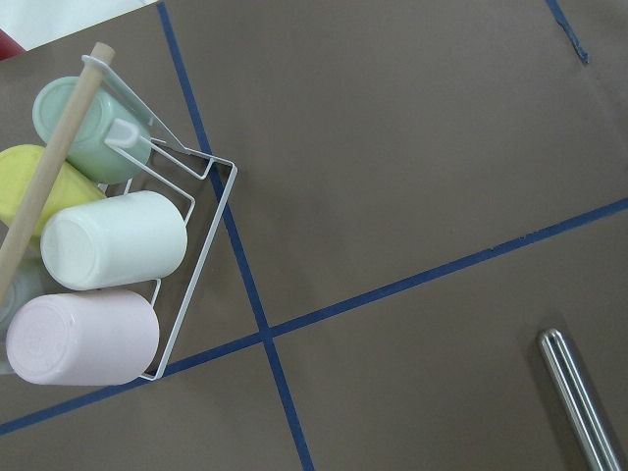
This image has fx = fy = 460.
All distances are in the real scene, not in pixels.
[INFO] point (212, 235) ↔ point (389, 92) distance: 24 cm
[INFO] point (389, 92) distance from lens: 48 cm
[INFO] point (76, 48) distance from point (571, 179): 56 cm
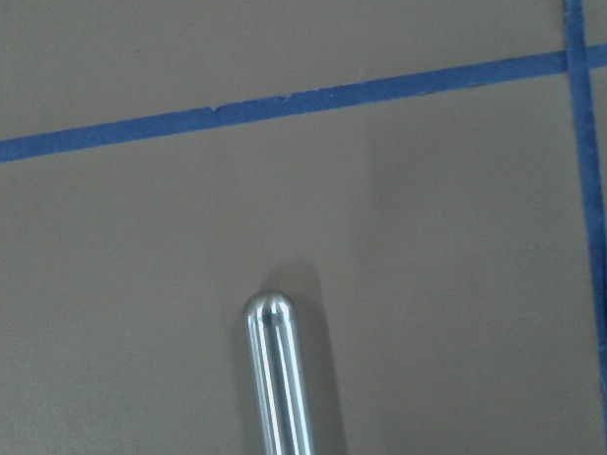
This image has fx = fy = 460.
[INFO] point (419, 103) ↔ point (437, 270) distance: 8 cm
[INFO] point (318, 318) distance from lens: 22 cm
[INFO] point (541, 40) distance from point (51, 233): 24 cm
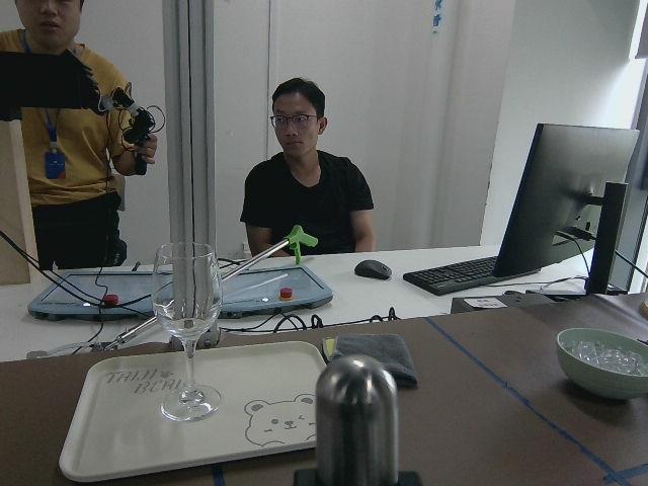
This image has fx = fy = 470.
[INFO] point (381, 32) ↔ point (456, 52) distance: 45 cm
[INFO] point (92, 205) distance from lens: 157 cm
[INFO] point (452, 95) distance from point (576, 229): 156 cm
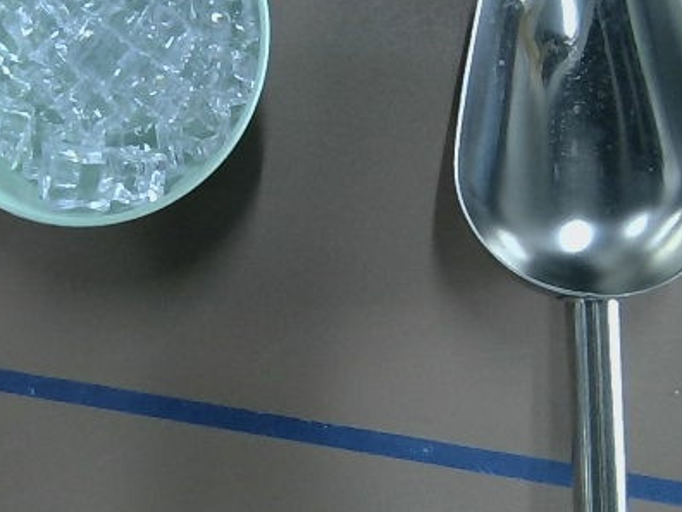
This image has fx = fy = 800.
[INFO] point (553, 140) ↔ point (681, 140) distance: 5 cm
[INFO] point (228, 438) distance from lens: 34 cm
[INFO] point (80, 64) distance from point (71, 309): 10 cm
